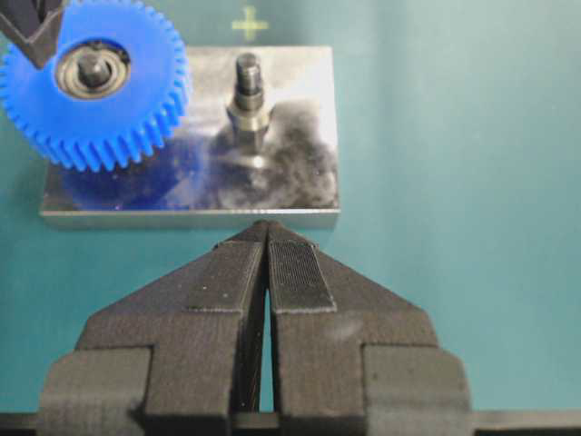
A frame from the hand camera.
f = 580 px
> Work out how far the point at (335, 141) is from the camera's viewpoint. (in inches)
Maybe 12.0 in.
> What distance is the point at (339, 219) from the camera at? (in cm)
31.2 cm.
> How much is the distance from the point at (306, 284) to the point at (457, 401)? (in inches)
Somewhere around 1.4 in.
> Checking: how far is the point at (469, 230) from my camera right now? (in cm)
About 31.1 cm.
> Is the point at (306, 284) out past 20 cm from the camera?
no
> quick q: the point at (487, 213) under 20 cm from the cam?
no
